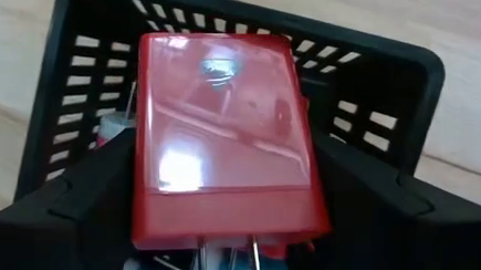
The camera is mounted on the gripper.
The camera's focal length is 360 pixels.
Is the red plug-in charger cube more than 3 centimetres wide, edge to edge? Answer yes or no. yes
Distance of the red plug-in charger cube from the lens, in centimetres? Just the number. 8.7
